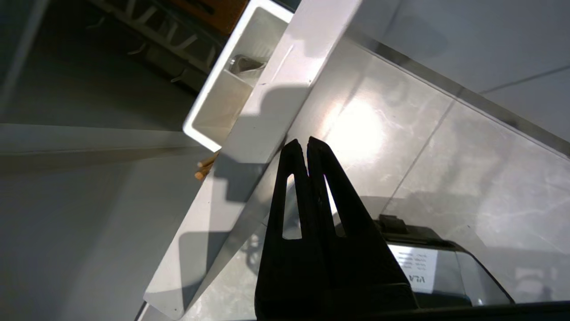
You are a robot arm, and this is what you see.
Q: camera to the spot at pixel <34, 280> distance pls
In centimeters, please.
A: 22.9 cm
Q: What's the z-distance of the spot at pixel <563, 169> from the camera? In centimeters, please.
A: 73.9 cm
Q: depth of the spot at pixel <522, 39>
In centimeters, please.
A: 42.9 cm
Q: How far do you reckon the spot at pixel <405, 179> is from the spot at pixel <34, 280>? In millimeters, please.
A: 827 mm
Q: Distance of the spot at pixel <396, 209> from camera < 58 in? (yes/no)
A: yes
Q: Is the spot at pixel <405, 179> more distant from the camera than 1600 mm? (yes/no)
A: no
